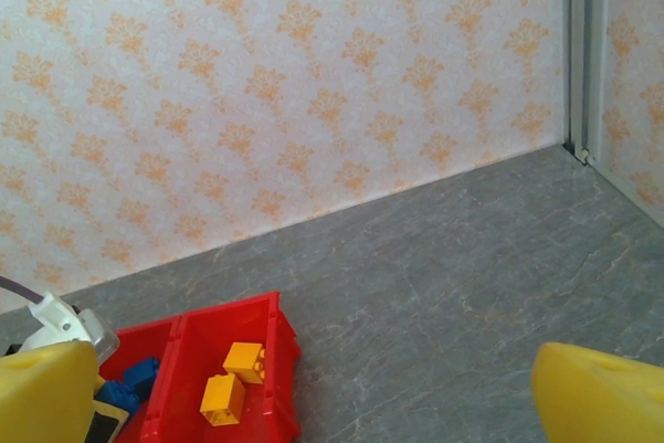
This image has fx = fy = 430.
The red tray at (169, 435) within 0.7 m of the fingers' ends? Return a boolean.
True

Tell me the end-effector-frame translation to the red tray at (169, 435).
Left: 0.137 m, down: 0.301 m, forward: 0.196 m

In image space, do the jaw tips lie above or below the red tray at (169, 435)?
Above

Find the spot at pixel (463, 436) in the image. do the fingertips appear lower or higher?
Higher

